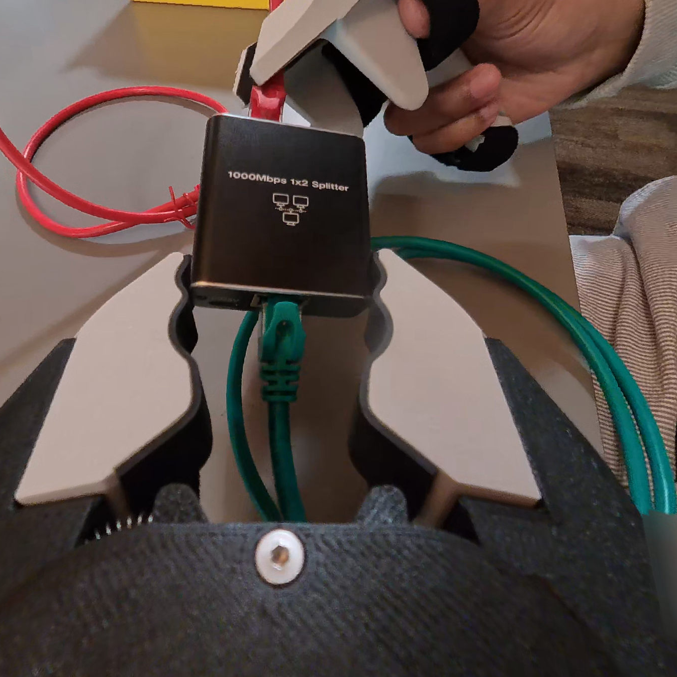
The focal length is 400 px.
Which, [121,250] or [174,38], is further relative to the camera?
[174,38]

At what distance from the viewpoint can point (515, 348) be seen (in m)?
0.202

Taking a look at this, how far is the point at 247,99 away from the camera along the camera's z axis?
0.438 ft

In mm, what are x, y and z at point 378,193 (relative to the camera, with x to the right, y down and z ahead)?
(22, -91, 243)

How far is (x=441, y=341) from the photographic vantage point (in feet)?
0.305

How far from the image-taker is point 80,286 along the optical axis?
198mm

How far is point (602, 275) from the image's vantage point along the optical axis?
326 mm

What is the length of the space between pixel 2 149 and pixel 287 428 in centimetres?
17.9

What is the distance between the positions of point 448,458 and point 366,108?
0.174m

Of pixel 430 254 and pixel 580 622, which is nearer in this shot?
pixel 580 622

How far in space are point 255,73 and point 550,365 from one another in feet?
0.571

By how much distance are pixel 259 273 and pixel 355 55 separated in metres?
0.090

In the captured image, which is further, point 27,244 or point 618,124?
point 618,124

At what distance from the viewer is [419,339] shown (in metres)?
0.093

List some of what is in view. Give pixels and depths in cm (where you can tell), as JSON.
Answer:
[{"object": "green ethernet cord", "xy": [281, 342]}, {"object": "small black switch box", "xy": [282, 211], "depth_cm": 11.4}]

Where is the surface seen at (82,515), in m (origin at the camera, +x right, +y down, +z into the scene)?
(-0.037, 0.025, 0.058)

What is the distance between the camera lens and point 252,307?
117mm

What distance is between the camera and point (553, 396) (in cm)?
19.3
